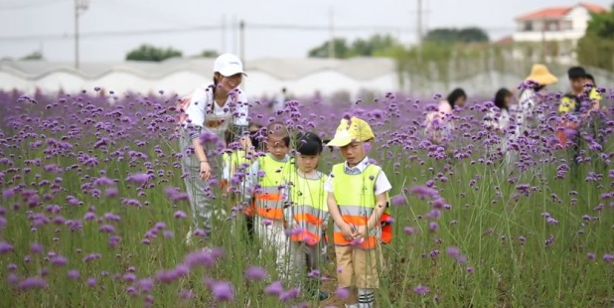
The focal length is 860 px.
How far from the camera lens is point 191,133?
599 centimetres

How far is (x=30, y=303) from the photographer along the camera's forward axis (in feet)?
14.7

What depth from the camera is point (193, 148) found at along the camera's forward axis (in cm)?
598

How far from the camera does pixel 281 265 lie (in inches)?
203

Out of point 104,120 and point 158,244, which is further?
point 104,120

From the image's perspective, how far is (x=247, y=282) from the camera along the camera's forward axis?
5039 millimetres

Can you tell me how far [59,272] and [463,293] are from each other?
225cm

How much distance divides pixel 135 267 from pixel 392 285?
58.0 inches

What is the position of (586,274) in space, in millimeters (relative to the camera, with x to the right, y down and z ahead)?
(1532, 661, 4649)

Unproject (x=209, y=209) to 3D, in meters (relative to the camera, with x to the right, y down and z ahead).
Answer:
(-0.67, 0.38, 5.84)

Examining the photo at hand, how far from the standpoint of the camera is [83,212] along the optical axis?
5443 mm

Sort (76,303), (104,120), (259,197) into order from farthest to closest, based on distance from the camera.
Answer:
(104,120) > (259,197) > (76,303)

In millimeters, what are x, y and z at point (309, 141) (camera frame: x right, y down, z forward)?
(16, -77, 5335)

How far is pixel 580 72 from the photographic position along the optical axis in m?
8.34

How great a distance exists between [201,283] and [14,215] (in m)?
1.33

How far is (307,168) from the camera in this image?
5.41 metres

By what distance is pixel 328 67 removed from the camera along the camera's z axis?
38221 mm

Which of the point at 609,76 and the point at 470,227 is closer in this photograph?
the point at 470,227

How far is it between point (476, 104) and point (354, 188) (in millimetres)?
1590

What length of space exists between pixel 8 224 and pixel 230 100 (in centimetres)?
156

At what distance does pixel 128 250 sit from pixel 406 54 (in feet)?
122

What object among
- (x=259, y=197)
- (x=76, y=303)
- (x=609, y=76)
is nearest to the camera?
(x=76, y=303)

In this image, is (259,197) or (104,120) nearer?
(259,197)
